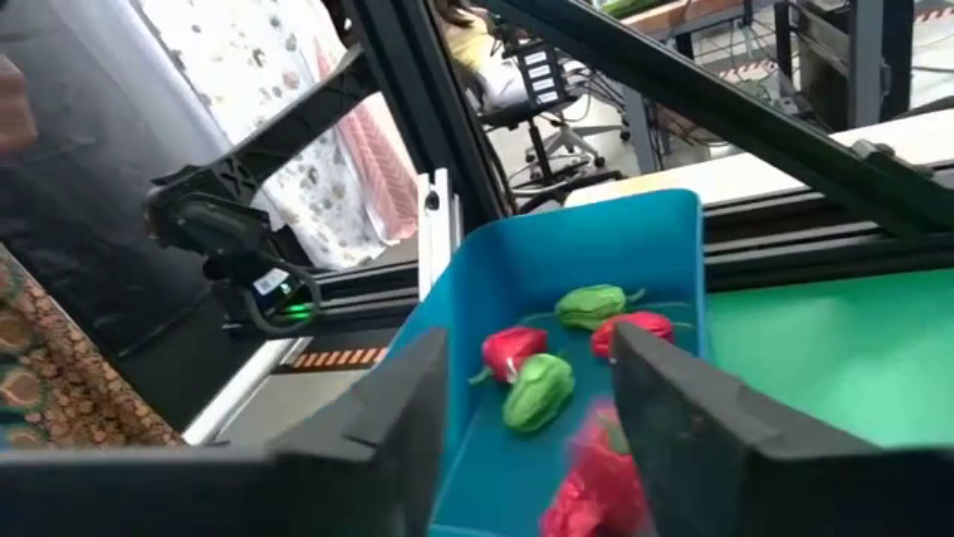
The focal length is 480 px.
1. is the blue basket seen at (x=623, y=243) more right than the gripper fingers
(a) No
(b) Yes
b
